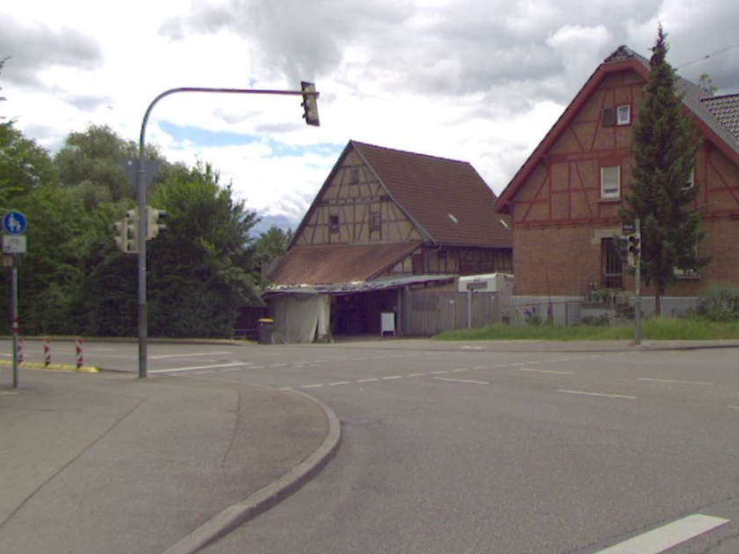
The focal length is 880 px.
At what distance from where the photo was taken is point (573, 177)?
36.5 meters

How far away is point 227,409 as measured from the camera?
432 inches

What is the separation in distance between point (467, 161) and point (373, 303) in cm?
2135

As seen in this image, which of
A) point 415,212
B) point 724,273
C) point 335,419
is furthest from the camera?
point 415,212

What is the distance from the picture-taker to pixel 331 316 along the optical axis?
148ft

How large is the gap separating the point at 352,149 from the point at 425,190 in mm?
5243

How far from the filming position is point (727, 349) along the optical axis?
22760 mm

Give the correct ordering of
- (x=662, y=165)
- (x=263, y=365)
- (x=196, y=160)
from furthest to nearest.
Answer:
(x=196, y=160)
(x=662, y=165)
(x=263, y=365)

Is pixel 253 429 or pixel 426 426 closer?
pixel 253 429

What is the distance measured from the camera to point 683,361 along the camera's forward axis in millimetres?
19410

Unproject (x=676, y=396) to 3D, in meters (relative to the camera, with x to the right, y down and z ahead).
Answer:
(4.35, 1.64, 12.53)

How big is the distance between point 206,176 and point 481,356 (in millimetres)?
20518

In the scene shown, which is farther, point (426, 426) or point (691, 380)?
point (691, 380)

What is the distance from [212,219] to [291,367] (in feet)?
64.2

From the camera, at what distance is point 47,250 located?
49.5 m

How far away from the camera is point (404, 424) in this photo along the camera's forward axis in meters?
10.0

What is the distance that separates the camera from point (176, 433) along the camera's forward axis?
28.7 feet

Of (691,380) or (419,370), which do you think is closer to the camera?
(691,380)

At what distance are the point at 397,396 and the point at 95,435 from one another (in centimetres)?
526

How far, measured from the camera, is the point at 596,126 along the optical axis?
1411 inches

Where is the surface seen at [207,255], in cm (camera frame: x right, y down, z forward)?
(-682, -88, 3680)

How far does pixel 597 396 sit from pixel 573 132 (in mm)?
25401

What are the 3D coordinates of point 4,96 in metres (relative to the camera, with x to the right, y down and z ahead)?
(-5.46, -2.59, 13.05)
